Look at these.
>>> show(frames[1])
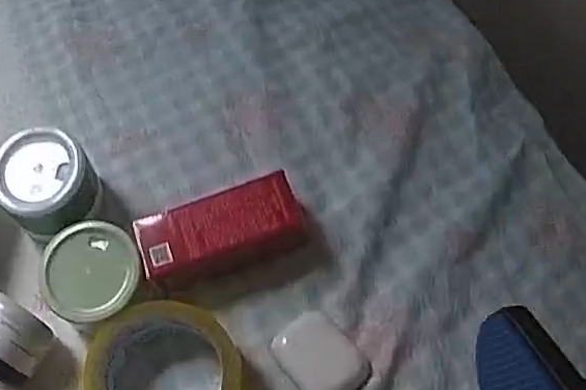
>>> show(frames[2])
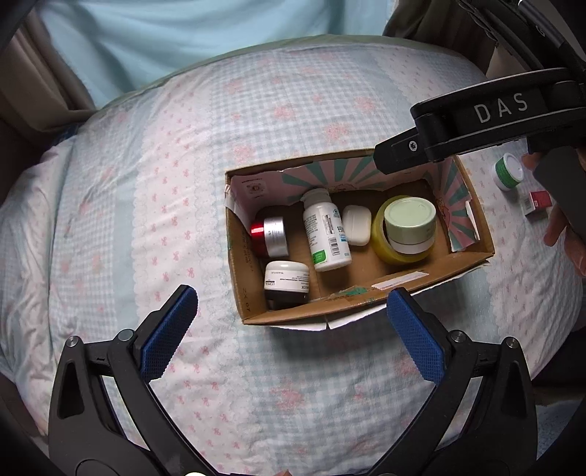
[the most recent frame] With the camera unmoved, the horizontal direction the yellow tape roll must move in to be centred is left.
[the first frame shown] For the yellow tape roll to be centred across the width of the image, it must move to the right.
